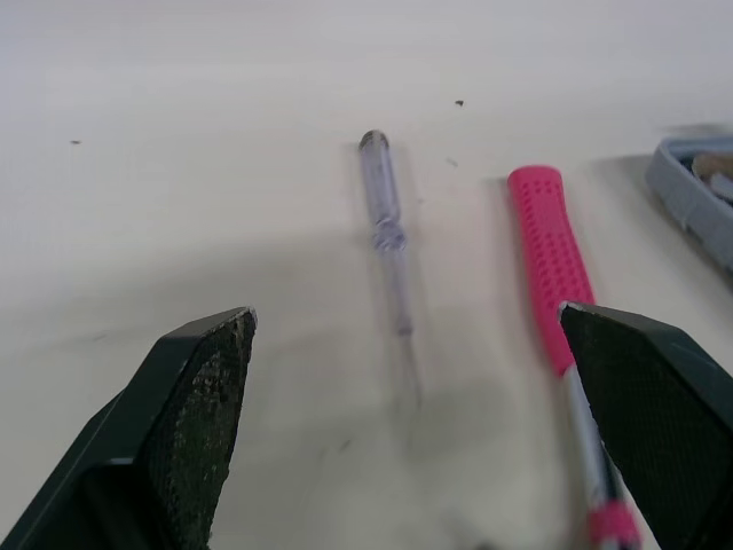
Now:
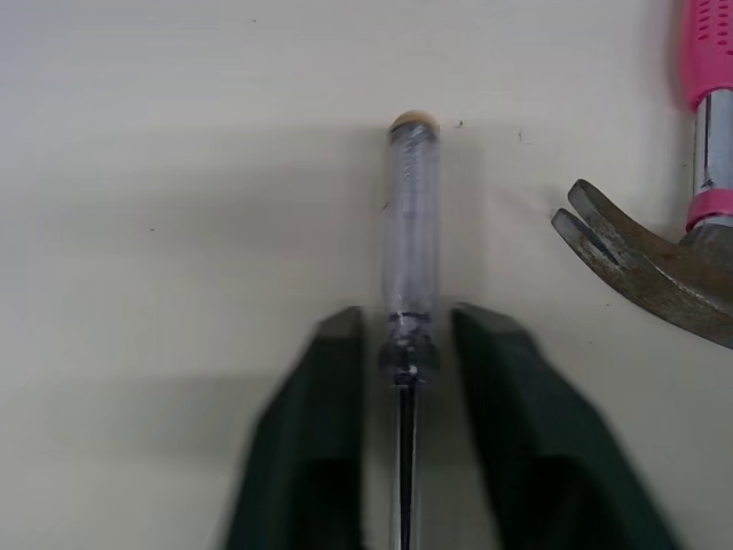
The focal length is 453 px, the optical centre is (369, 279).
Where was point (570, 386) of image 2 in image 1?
on the gripper
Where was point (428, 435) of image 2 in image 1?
out of view
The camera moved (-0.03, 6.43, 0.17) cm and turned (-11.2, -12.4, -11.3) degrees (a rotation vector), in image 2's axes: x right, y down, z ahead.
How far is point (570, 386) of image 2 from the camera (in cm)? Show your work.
Same point in image 1: it moves with the camera, so can't triangulate
Depth ≈ 6.8 cm
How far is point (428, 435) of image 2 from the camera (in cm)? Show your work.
Same point in image 1: out of view, so can't triangulate
Depth ≈ 9.5 cm
